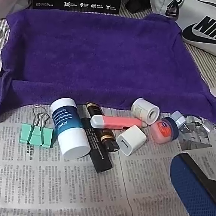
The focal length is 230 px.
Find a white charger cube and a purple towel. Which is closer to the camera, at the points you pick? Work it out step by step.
White charger cube: pixel (131, 139), depth ≈ 28.4 cm
Purple towel: pixel (97, 53), depth ≈ 42.4 cm
Comparison: 28.4 < 42.4
Answer: white charger cube
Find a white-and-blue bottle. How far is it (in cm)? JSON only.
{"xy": [67, 128], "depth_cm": 27.9}
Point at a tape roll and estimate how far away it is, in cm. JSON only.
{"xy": [145, 110], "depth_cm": 30.7}
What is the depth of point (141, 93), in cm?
32.4
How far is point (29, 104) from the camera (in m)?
0.338
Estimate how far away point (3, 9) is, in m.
0.460
